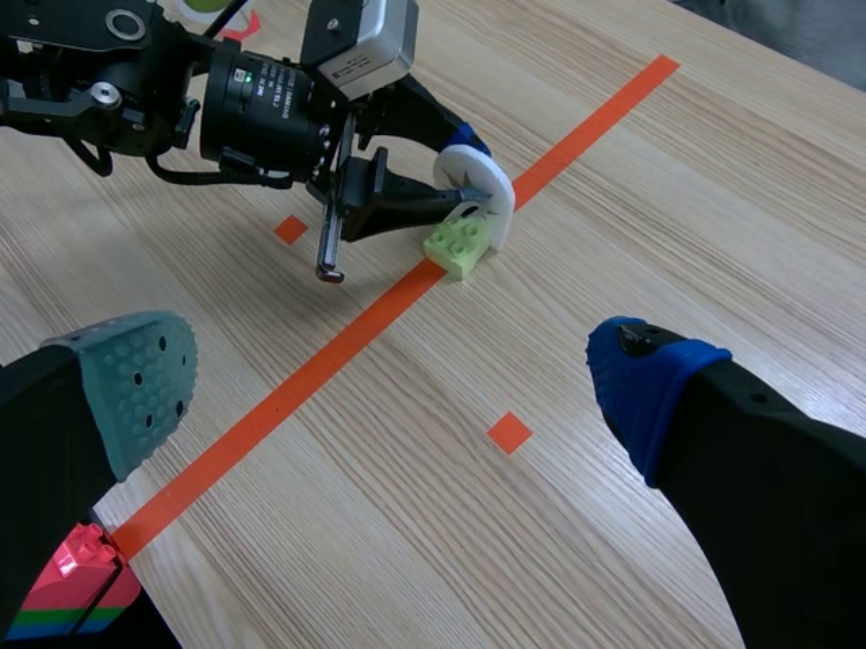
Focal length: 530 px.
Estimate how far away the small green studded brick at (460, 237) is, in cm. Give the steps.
Physical size ≈ 4.0 cm
Edge pixels: (440, 265), (476, 216)
Size in pixels = √((476 − 440)² + (265 − 216)²) = 61 px
Depth = focal length × physical size / size in pixels = 530 × 4.0 / 61 = 34.8 cm
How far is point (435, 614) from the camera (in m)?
0.279
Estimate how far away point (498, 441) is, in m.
0.316
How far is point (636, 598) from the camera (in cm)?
27.6
